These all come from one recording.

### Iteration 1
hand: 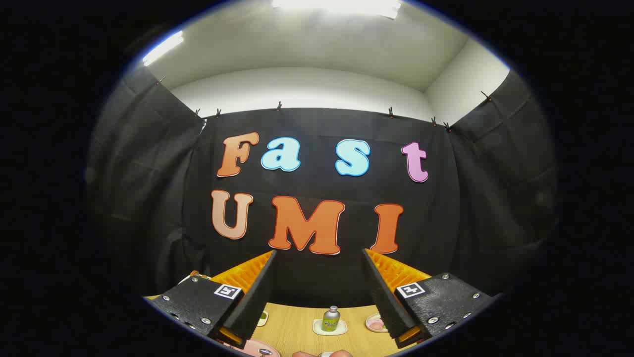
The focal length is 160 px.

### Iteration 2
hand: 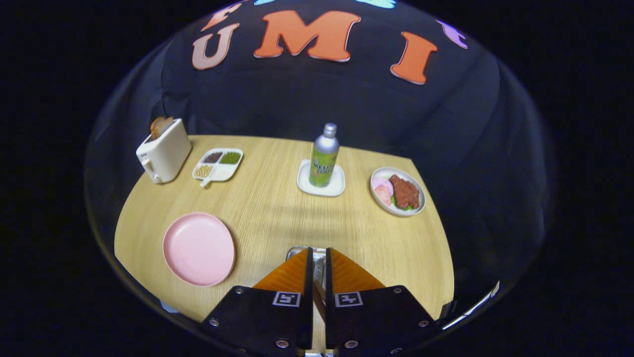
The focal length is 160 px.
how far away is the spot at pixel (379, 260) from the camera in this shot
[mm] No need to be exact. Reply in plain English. 308mm or so.
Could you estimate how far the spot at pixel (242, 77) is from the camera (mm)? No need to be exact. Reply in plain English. Roughly 435mm from the viewpoint.
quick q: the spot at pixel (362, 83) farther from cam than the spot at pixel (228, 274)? Yes
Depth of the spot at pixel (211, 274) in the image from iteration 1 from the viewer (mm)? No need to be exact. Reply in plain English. Roughly 674mm from the viewpoint.
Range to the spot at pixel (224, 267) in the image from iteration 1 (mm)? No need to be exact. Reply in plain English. Roughly 684mm.
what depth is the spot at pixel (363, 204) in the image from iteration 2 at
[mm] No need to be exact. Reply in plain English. The camera is 417mm from the spot at pixel (363, 204) in the image from iteration 2.
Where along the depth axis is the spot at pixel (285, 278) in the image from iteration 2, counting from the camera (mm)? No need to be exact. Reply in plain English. Its depth is about 89mm.
